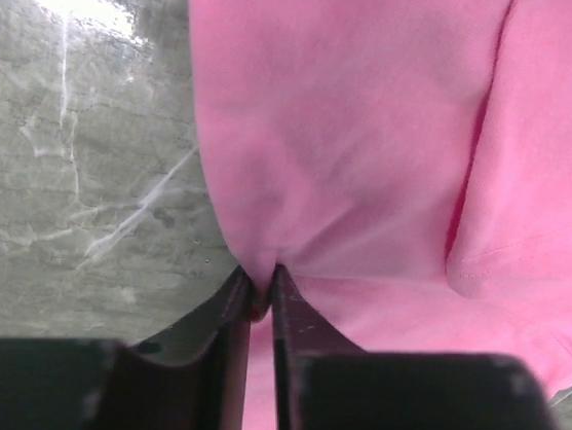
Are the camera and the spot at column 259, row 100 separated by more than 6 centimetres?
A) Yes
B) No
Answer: A
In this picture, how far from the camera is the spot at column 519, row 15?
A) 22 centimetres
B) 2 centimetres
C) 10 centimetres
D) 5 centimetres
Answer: C
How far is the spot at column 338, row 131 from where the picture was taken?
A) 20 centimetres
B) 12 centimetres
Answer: B
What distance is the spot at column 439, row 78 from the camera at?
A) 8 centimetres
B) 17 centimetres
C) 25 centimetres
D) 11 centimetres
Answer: D
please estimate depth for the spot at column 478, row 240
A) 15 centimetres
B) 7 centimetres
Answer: A
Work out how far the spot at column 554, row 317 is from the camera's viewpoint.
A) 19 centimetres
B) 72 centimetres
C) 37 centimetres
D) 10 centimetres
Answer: A
